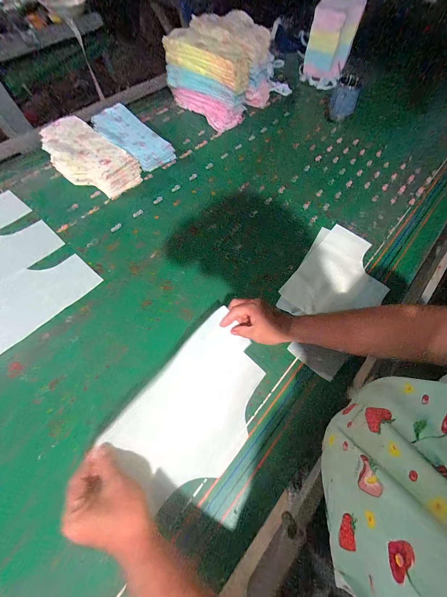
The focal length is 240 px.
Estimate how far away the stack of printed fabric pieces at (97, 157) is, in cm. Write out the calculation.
Endpoints: (43, 127), (129, 189)
True size ≈ 33.4 cm
Apparent size = √((129 − 43)² + (189 − 127)²) = 106 px
Depth = focal length × true size ÷ apparent size = 240 × 33.4 ÷ 106 = 75.6 cm
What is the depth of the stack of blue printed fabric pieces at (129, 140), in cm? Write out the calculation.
Endpoints: (102, 110), (167, 164)
True size ≈ 29.0 cm
Apparent size = √((167 − 102)² + (164 − 110)²) = 85 px
Depth = focal length × true size ÷ apparent size = 240 × 29.0 ÷ 85 = 81.9 cm
